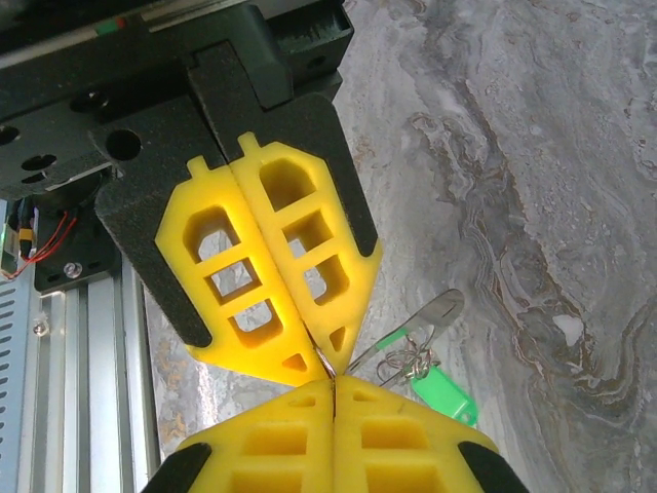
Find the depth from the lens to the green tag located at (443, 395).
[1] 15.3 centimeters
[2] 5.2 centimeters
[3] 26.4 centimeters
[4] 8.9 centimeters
3

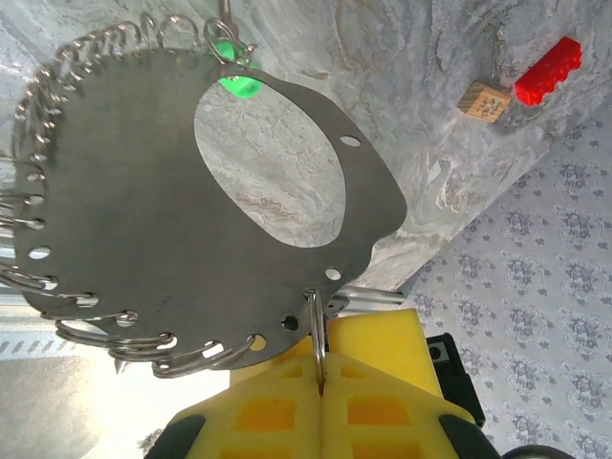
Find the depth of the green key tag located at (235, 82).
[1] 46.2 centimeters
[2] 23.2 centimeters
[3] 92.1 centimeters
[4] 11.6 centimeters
2

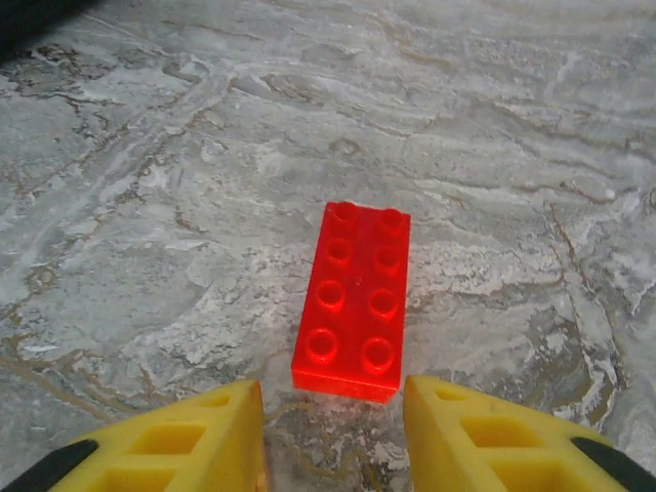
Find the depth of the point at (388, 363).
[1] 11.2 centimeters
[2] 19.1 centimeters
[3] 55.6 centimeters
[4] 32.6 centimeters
1

